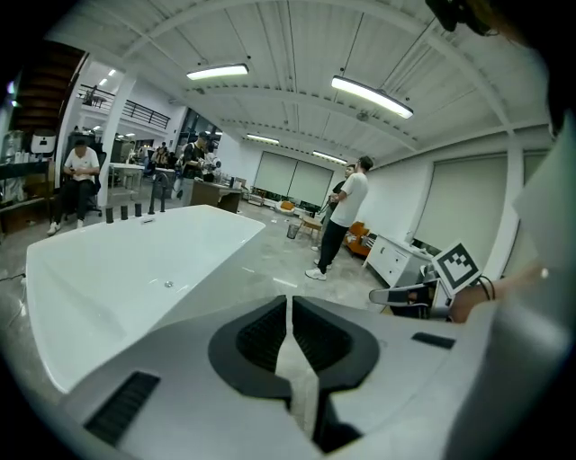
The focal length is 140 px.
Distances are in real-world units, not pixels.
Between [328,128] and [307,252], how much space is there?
10.607 ft

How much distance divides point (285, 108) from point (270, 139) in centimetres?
165.9

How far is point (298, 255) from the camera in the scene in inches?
90.00

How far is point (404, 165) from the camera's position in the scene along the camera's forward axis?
2.589m

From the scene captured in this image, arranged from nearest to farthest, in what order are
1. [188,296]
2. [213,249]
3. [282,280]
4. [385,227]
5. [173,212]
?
1. [188,296]
2. [213,249]
3. [173,212]
4. [282,280]
5. [385,227]

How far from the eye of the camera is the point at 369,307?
138.1cm

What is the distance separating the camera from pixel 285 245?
2527 mm

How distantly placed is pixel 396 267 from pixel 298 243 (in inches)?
73.84

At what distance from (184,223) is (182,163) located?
1877 mm

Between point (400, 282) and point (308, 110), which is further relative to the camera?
point (308, 110)

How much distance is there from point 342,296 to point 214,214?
1693 mm

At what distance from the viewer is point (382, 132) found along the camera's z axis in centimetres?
200.4

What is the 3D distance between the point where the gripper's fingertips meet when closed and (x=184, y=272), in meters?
0.499

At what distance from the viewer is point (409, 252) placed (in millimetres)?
1570

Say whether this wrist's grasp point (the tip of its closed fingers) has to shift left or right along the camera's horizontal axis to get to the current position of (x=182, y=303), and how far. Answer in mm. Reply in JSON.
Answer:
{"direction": "left", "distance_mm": 324}

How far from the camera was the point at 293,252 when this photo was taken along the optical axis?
2.371m

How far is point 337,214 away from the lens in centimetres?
174.4

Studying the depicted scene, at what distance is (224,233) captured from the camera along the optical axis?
0.859m

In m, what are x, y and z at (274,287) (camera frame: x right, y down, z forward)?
(-0.125, 0.601, 1.350)

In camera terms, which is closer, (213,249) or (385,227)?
(213,249)

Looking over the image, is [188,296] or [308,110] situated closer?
[188,296]

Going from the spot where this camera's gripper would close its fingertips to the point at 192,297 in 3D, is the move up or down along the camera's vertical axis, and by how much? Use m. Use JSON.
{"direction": "down", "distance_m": 0.175}

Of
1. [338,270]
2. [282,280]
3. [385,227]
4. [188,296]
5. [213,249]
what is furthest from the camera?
[385,227]

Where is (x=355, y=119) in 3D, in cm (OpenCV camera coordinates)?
(130.3, -207.9, 199.9)

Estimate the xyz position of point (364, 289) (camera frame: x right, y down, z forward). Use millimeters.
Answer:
(1159, 900, 1768)

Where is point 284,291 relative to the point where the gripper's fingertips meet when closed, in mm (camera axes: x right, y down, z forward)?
(-30, 586, 1216)

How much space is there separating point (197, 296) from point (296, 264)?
5.361 ft
